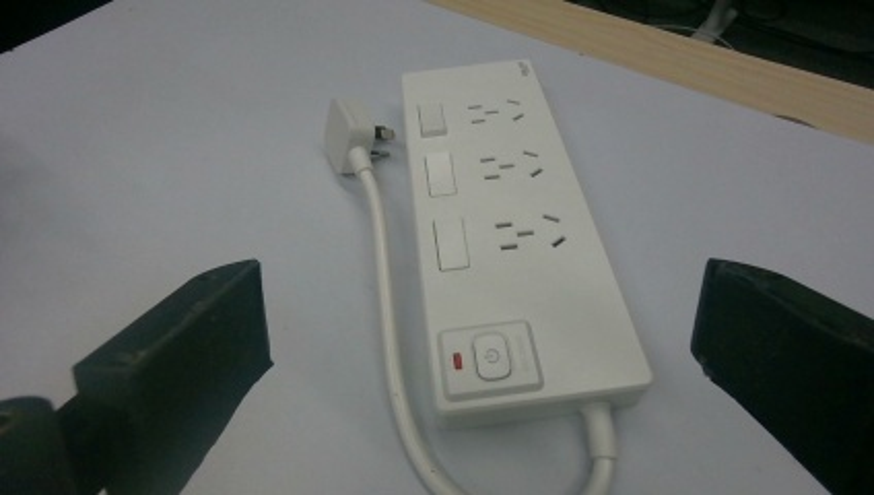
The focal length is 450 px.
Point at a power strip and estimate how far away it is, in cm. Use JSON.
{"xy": [534, 353], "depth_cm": 17.6}
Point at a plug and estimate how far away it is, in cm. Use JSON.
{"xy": [351, 128], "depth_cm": 24.6}
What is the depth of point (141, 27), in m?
0.391
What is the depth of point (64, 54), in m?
0.373
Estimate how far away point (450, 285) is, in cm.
19.8
